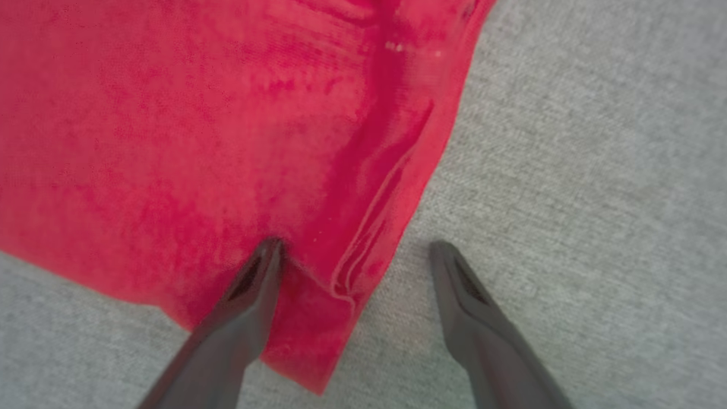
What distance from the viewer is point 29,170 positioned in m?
0.09

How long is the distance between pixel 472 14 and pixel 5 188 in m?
0.13

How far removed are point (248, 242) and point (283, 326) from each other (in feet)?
0.08

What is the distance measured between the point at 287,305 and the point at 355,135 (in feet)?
0.16

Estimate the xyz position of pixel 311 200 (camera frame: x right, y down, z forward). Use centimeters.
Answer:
(-1.3, -0.1, 9.4)

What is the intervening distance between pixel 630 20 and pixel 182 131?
11.1 cm

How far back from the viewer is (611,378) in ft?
0.34

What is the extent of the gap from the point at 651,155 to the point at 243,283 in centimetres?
10.4

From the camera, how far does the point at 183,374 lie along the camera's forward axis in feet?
0.20

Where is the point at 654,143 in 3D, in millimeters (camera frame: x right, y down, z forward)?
(71, -15, 94)

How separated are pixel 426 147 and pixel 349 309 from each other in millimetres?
47

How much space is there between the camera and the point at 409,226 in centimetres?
9.7

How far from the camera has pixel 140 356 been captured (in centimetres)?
10.4

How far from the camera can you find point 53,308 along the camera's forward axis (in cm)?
10.2

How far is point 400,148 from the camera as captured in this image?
0.281ft

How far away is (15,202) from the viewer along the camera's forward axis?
0.09 meters

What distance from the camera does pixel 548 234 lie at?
97 mm

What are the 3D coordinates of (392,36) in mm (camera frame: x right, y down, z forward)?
(6, -37, 83)
